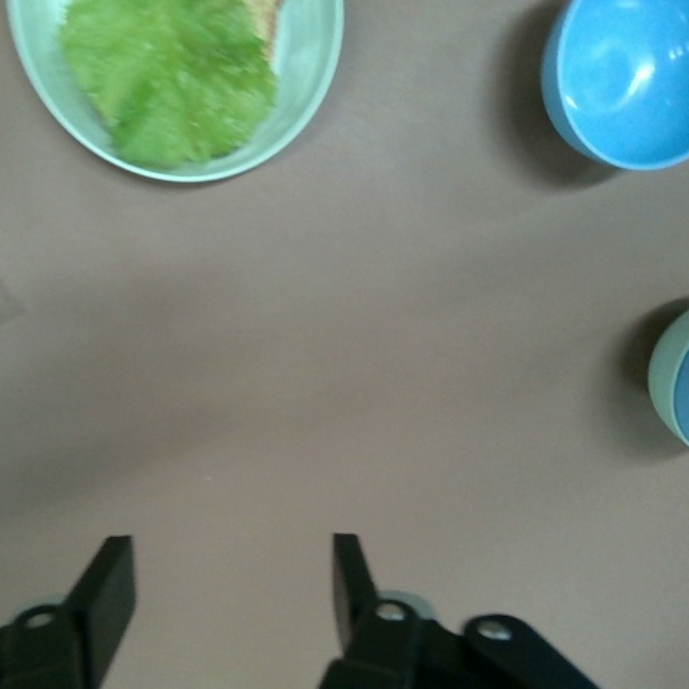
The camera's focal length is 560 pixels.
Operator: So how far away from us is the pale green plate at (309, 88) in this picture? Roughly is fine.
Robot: 36 centimeters
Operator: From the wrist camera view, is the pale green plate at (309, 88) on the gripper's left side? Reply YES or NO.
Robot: NO
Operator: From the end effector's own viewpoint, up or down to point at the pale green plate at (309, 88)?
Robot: up
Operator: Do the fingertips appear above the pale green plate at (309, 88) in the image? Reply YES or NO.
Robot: NO
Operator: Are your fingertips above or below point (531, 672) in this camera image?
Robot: above
